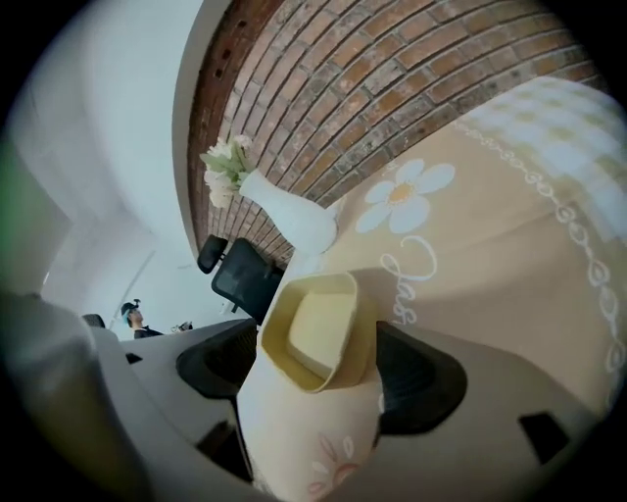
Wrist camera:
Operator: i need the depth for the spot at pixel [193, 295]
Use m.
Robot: Approximately 1.792 m.
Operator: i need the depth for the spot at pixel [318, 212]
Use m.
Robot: Approximately 0.286 m.
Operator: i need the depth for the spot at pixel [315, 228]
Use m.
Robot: Approximately 0.284 m.
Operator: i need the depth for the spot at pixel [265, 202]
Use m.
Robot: Approximately 0.265 m.
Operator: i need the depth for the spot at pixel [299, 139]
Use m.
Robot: Approximately 0.448 m.
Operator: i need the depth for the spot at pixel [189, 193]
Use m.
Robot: Approximately 0.816 m.
